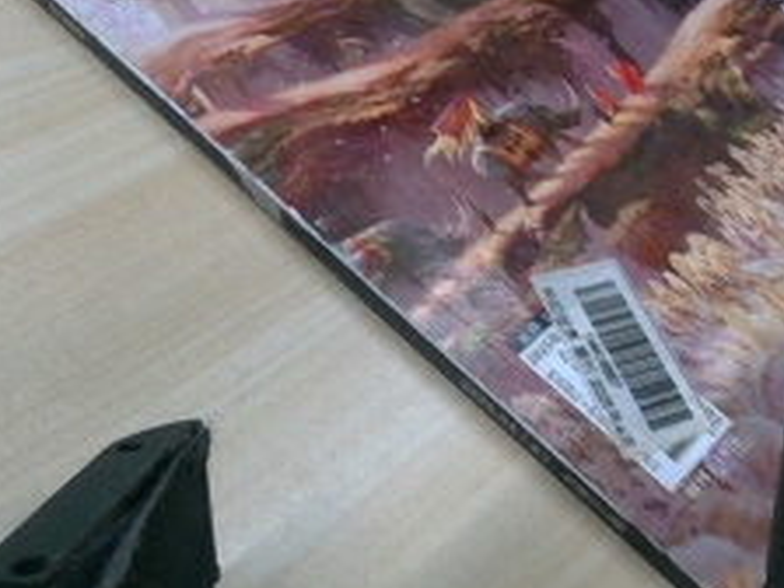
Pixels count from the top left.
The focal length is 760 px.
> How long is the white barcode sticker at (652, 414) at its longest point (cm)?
3.9
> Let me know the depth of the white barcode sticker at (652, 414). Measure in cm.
13.7
